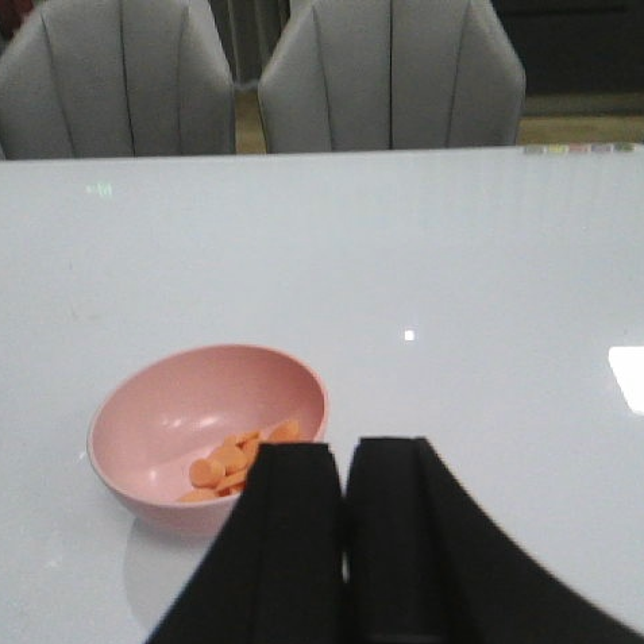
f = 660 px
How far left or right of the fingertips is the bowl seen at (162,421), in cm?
About 10.6 cm to the left.
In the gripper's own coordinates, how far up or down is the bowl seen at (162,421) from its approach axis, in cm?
Go 13.7 cm down.
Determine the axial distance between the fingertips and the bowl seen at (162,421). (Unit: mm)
I'd say 258 mm.
